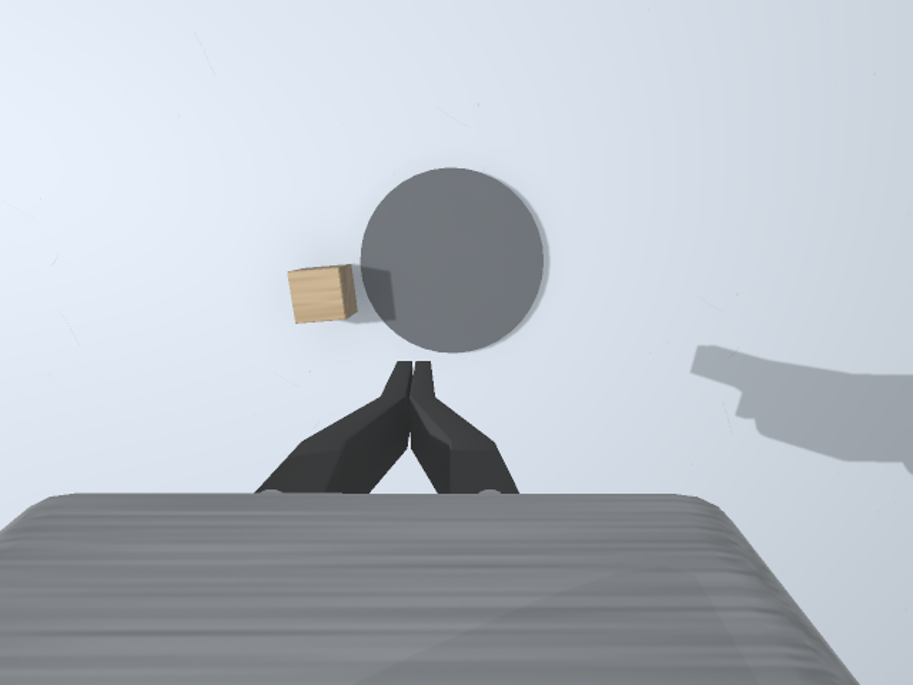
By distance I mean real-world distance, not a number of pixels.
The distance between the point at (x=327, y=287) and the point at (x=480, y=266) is 84 millimeters.
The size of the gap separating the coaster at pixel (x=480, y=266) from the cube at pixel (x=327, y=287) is 6 millimeters.
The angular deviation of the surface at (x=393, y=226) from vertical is 90°.
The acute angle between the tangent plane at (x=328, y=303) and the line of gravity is 90°.
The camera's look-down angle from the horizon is 77°.
